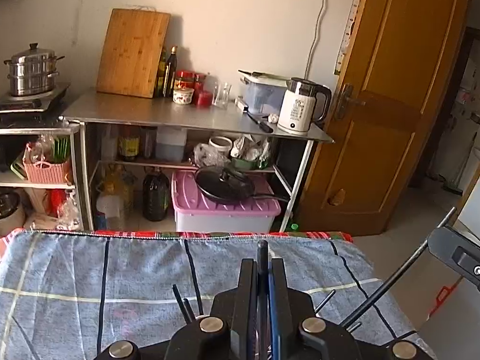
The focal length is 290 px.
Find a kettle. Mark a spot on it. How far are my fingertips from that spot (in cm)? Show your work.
Where the fingertips would meet: pixel (263, 267), depth: about 13.1 cm
Kettle: pixel (297, 106), depth: about 122.7 cm
Ahead = object depth - fingertip depth = 122.7 - 13.1 = 109.6 cm
Right of the fingertips: about 14.5 cm
Down from the fingertips: about -40.2 cm
Total distance = sqrt(ahead^2 + right^2 + down^2) = sqrt(109.6^2 + 14.5^2 + (-40.2)^2) = 117.6 cm
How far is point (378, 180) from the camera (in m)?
1.768
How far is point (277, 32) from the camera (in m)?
1.435
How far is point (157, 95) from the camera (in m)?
1.370
